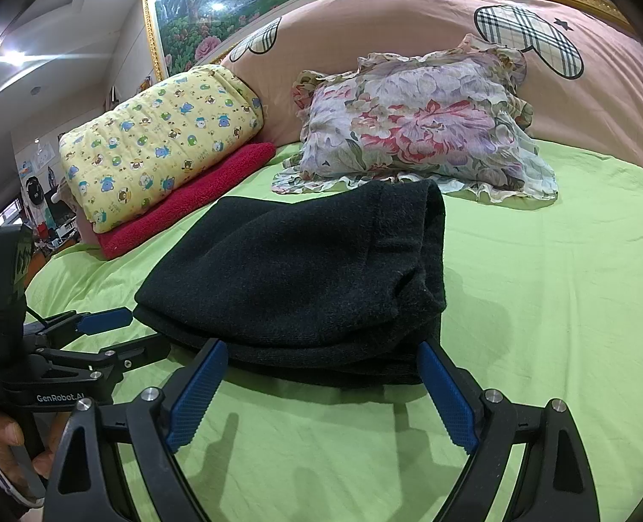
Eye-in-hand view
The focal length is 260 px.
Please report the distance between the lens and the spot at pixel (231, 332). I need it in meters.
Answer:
0.144 m
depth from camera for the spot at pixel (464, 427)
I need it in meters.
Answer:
0.060 m
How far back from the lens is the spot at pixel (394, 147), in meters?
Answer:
0.329 m
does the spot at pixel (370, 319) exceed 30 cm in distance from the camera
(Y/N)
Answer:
N
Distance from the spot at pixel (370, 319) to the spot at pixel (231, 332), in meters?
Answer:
0.082 m
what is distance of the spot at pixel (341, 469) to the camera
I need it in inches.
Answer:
4.1 in
